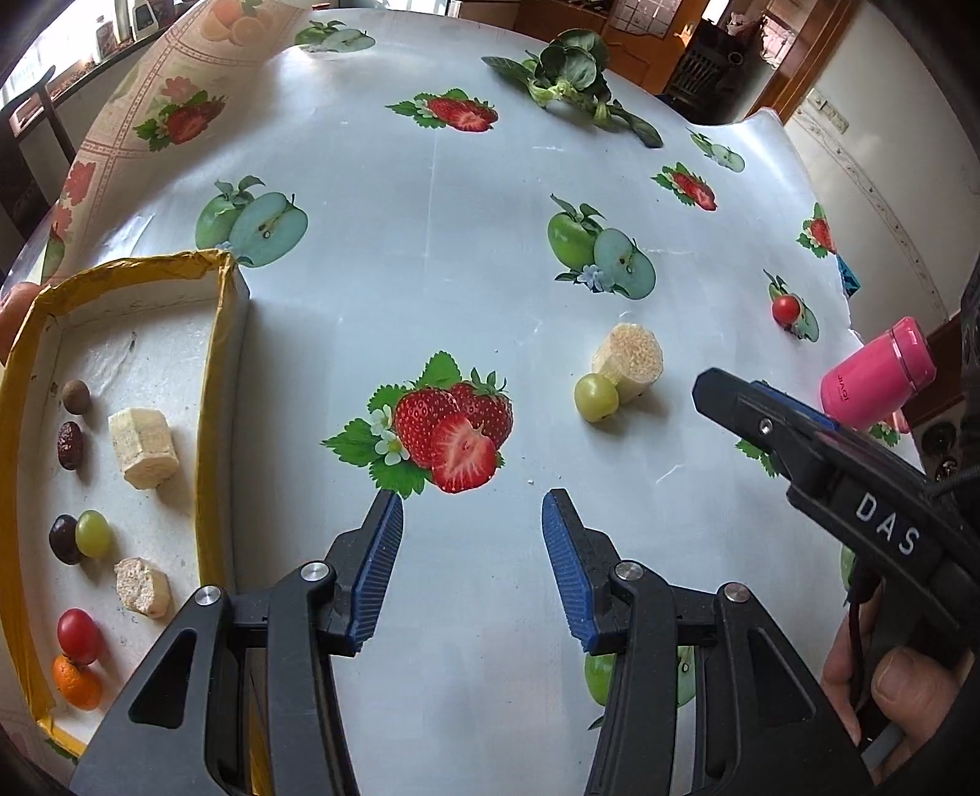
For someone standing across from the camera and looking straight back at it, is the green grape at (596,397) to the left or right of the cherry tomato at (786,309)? Right
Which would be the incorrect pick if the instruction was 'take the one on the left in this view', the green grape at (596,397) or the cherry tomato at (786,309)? The cherry tomato
